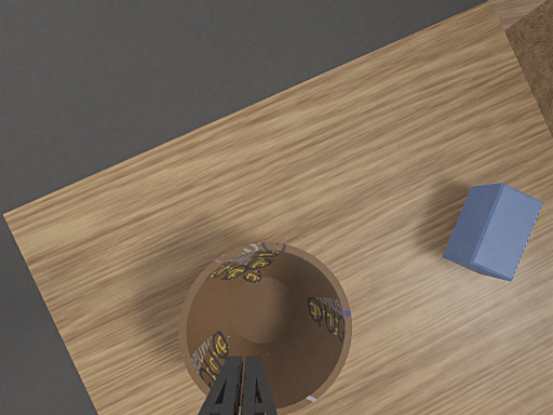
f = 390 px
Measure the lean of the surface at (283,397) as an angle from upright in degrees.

12

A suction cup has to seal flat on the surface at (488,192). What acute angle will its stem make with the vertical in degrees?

90

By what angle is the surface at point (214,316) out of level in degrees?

55

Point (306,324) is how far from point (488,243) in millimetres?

107

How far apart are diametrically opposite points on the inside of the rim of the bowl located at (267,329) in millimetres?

75

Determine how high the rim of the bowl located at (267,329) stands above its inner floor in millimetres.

38

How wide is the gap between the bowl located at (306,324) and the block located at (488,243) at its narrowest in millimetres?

72

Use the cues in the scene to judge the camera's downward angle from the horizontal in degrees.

85

